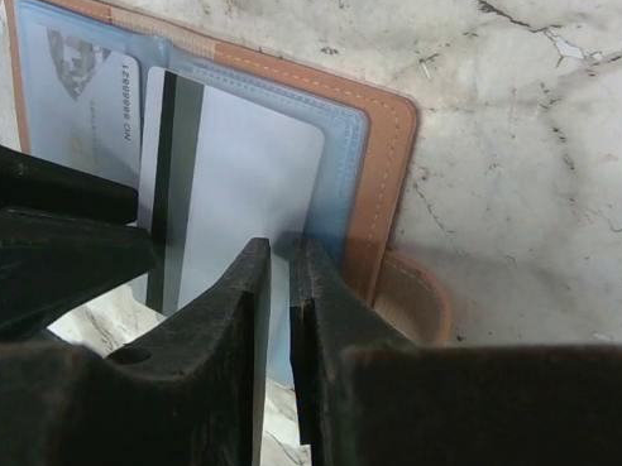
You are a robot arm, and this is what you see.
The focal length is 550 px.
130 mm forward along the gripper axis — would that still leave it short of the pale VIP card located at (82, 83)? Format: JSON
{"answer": false}
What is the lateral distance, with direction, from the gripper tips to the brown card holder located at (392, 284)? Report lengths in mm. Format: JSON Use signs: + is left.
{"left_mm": -29}
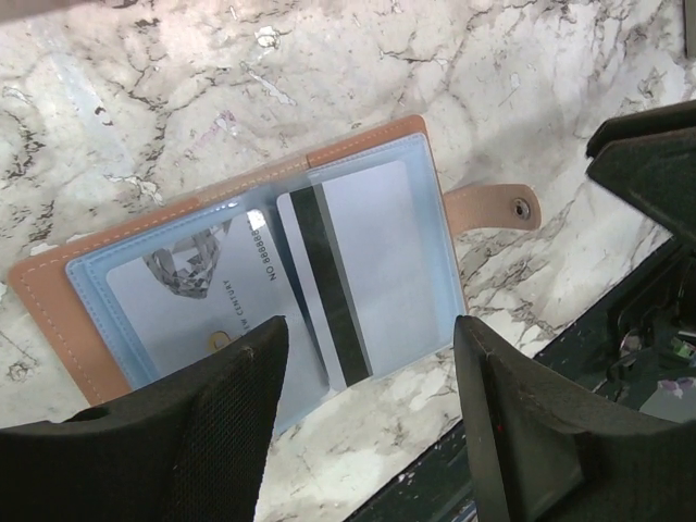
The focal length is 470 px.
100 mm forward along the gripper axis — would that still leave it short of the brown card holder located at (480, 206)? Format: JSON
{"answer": false}
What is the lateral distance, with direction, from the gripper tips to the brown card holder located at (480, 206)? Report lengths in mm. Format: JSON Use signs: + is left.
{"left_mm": -49}
